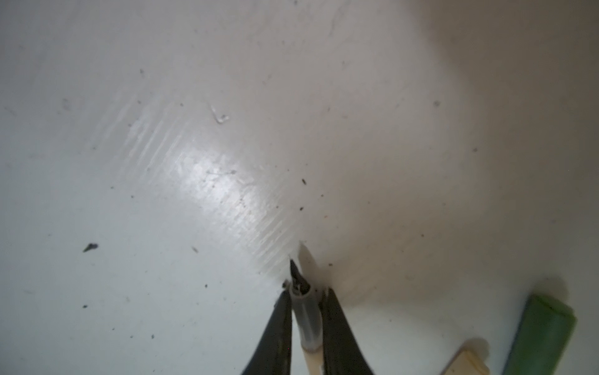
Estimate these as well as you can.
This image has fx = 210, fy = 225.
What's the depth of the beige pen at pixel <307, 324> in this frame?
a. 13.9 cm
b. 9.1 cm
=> b
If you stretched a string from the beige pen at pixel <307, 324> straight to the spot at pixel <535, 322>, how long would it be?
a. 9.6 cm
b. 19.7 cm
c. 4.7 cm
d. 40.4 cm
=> a
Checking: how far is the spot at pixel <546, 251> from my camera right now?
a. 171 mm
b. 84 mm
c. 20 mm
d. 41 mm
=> b
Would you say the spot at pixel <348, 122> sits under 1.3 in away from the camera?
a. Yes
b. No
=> b
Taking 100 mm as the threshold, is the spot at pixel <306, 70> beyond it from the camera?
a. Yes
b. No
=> b
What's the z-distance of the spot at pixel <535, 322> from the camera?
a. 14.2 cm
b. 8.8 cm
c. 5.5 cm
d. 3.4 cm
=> b
